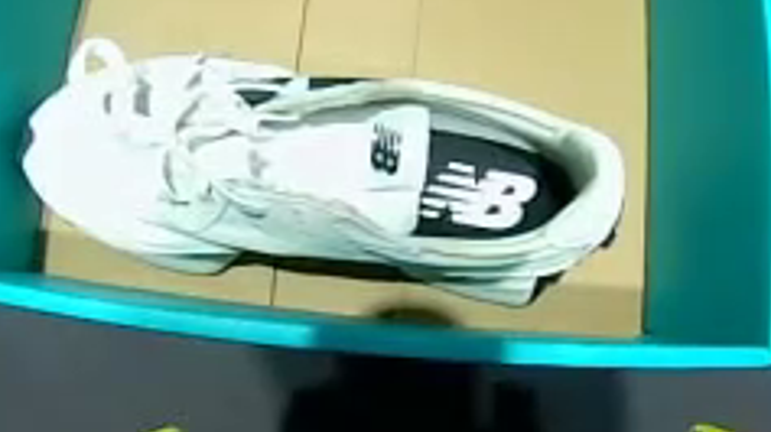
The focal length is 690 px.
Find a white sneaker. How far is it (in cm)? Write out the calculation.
Position in the image: (187, 160)
Edges: (313, 257), (335, 83)
Span in the image = √((335 − 313)² + (257 − 83)²) = 175 px
True span ≈ 7.3 cm
Depth = focal length × true span / span in the image = 690 × 7.3 / 175 = 28.8 cm
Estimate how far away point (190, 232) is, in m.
0.292
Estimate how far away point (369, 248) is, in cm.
27.9
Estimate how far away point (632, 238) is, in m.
0.394
